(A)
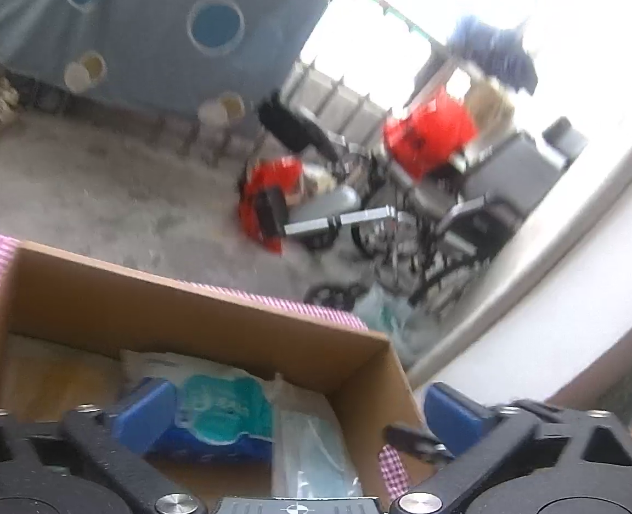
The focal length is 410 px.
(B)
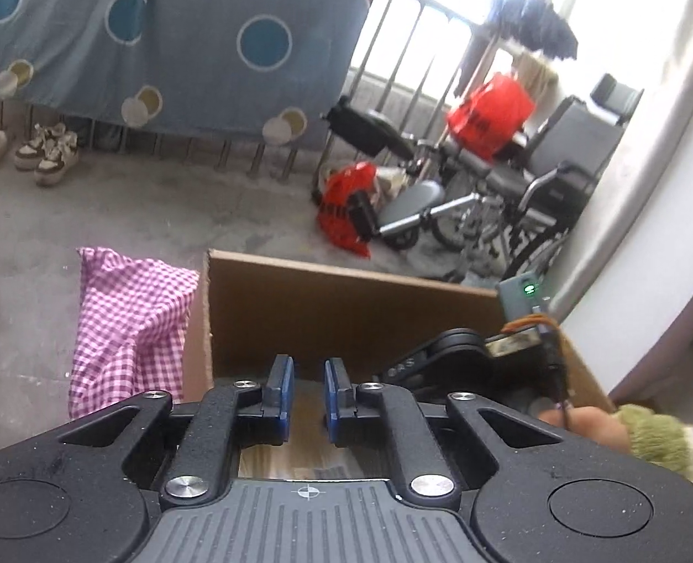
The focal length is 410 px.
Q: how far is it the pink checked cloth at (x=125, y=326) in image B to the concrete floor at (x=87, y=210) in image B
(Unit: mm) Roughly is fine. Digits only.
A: 1053
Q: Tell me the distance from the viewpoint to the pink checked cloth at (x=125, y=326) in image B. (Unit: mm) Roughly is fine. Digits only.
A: 304
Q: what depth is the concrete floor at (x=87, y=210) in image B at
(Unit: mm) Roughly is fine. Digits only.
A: 1108
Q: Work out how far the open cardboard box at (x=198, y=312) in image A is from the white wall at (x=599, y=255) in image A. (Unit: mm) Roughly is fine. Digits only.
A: 932
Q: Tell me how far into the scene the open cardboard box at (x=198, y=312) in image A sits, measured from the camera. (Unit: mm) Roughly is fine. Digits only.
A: 316
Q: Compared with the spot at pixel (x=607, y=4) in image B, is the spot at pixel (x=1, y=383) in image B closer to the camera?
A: yes
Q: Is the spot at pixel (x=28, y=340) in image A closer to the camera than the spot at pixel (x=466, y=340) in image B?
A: no
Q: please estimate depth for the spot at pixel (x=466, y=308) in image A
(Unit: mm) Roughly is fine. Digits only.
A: 1166
